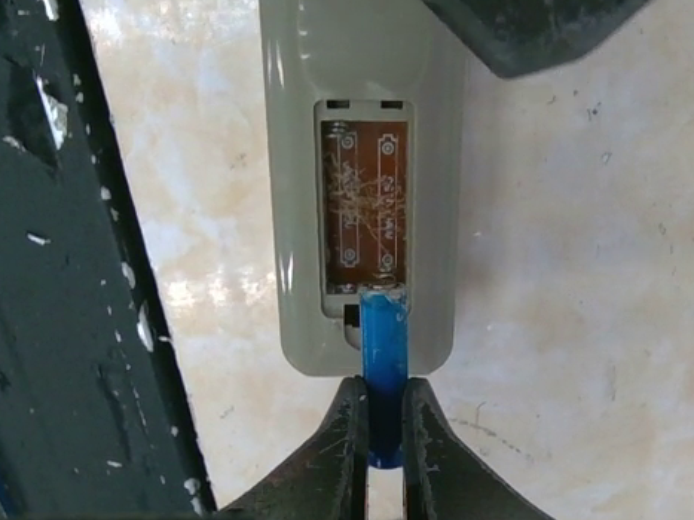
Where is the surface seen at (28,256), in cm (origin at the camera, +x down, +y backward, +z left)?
(-0.1, -19.2, 9.0)

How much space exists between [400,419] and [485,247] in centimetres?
7.8

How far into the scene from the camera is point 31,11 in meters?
0.171

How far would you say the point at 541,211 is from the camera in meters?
0.183

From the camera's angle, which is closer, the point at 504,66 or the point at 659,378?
the point at 504,66

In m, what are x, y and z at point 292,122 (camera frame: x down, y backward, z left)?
(-0.033, -0.157, 0.013)

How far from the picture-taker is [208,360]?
0.203 metres

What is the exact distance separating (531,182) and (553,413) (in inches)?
3.09

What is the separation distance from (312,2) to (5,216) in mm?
106

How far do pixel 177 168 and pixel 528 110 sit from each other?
0.098 m

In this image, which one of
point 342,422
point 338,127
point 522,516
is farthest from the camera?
point 338,127

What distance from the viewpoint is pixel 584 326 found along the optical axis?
0.636 ft

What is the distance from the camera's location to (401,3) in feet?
0.484

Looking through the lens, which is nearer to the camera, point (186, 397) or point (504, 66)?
point (504, 66)

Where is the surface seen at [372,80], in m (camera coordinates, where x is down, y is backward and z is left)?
(-0.042, -0.153, -0.006)

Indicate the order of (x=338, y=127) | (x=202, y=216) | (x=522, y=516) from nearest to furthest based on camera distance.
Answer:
1. (x=522, y=516)
2. (x=338, y=127)
3. (x=202, y=216)

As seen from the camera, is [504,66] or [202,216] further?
[202,216]

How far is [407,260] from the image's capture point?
6.62 inches

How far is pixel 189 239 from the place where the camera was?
19.1 centimetres

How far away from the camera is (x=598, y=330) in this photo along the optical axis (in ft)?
0.637

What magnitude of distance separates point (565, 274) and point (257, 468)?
0.120 metres

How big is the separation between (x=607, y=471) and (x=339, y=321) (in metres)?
0.114

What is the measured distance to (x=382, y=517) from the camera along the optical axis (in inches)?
4.48
